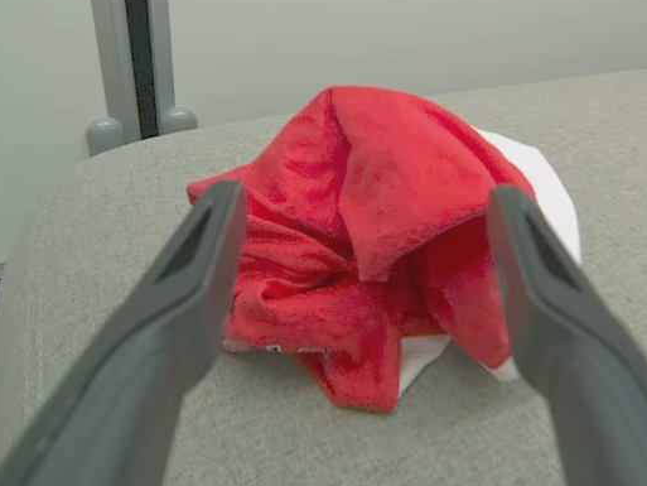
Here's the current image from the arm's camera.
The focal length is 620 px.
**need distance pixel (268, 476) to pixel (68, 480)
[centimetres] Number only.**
16.6

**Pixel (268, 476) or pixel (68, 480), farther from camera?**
pixel (268, 476)

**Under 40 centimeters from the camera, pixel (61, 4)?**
No

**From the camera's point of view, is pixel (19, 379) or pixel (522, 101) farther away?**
pixel (522, 101)

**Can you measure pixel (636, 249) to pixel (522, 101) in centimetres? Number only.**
20.4

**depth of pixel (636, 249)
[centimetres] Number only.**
30.5

